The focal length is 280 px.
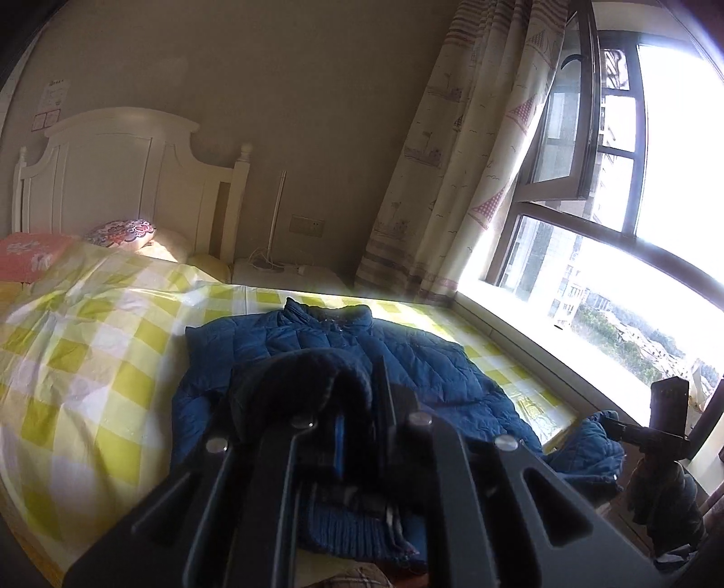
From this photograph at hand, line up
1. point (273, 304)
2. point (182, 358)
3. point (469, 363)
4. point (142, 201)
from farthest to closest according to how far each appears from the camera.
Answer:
point (142, 201) > point (273, 304) > point (469, 363) > point (182, 358)

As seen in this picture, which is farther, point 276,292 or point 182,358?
point 276,292

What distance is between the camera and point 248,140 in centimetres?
106.1

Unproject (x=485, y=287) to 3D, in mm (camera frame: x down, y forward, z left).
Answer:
(-45, 1124, -533)

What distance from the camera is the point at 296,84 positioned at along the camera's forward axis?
1.018m

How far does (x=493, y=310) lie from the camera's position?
810mm

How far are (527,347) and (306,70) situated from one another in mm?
1470

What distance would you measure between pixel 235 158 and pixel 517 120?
1165mm

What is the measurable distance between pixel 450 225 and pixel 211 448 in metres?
0.912

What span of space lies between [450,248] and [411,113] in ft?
3.051

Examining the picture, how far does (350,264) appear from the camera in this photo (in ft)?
5.041

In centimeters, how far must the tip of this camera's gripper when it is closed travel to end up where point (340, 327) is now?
40.6

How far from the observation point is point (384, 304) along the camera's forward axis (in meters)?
0.798

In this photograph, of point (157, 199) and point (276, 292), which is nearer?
point (276, 292)

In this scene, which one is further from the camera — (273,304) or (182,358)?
(273,304)

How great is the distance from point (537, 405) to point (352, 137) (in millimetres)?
1346

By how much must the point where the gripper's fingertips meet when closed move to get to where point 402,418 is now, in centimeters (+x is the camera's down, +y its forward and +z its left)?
(0.4, -4.8, -1.3)

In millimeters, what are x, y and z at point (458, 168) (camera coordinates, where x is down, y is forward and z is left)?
(-487, 923, -360)

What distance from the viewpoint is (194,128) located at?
2.984 feet

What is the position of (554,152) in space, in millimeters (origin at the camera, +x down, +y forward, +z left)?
(-635, 878, -835)

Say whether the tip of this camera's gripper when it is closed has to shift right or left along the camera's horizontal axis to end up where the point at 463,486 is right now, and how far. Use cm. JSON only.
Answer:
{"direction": "right", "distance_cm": 2.4}

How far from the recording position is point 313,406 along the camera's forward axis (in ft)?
0.279

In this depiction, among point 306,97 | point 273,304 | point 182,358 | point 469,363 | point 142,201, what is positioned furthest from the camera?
point 306,97

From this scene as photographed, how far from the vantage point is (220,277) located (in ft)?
3.348

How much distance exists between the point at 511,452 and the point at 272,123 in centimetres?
139.9

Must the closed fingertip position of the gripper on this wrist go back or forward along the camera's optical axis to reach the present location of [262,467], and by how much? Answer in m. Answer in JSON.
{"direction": "back", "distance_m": 0.073}

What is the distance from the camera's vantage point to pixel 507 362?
644 mm
